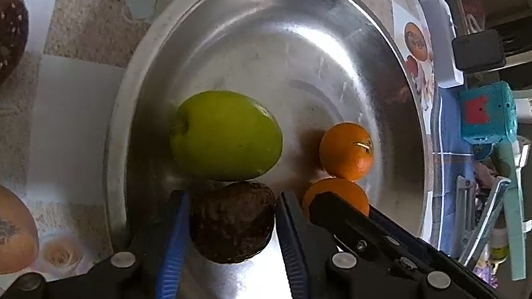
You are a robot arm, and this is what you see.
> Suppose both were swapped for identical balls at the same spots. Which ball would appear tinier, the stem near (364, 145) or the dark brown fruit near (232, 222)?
the stem
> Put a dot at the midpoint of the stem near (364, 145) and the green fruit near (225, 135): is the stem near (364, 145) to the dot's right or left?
right
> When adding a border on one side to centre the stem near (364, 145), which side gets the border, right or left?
right
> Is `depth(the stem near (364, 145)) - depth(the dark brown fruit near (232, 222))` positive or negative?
positive
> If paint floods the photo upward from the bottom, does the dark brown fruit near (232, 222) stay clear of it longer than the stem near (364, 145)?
no
